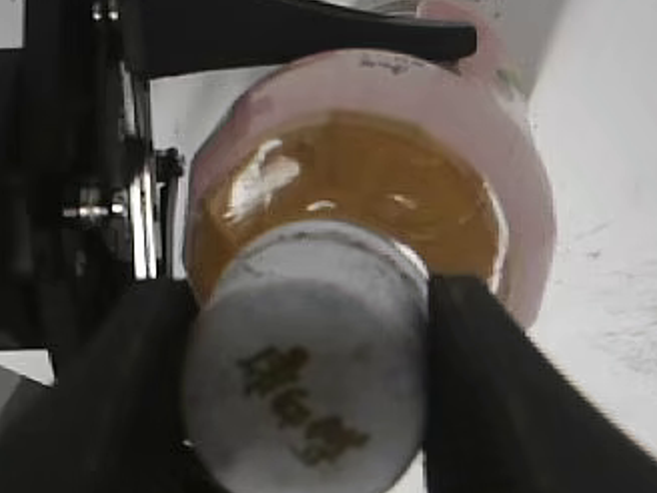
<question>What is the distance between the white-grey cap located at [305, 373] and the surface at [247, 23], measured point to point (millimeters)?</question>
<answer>96</answer>
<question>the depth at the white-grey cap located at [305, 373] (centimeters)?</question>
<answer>10.3</answer>
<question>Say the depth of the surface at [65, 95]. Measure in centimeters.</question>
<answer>17.9</answer>
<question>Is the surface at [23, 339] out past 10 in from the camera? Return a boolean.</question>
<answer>false</answer>
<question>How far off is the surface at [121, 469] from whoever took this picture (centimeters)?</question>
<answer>8.4</answer>
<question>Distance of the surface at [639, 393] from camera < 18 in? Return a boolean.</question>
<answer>true</answer>
